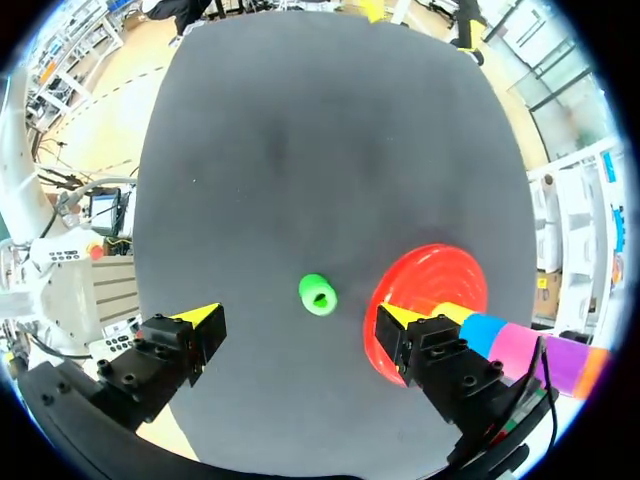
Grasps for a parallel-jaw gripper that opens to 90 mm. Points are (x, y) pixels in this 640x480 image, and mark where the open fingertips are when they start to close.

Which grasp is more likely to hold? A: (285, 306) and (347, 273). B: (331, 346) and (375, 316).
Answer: A

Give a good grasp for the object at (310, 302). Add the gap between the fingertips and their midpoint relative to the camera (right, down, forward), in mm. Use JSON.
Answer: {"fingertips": [[291, 299], [341, 281]], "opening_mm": 45, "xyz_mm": [7, 47, 172]}

